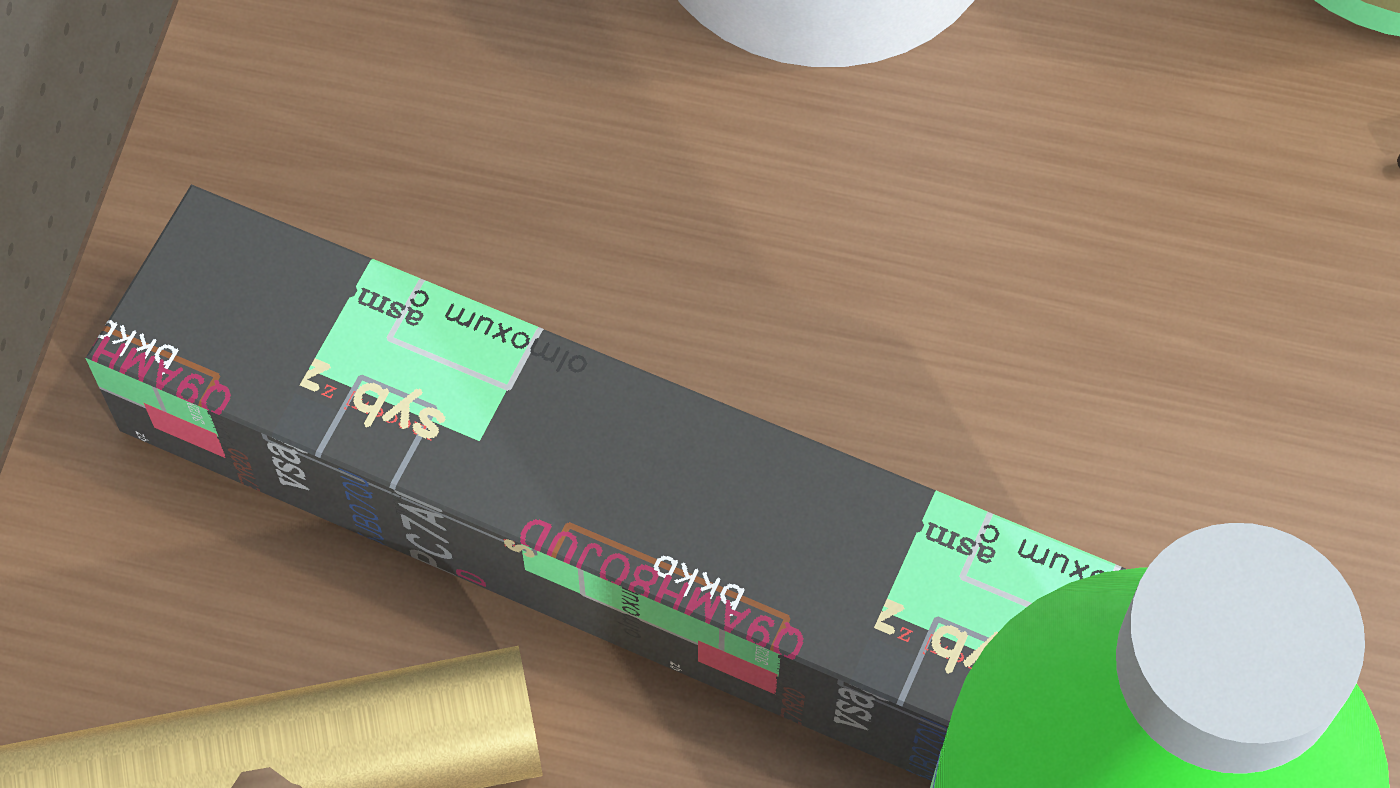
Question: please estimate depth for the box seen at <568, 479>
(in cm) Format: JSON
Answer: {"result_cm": 53.4}

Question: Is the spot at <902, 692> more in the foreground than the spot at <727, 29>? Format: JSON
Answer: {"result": true}

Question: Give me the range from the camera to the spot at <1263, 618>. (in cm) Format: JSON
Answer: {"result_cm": 34.3}

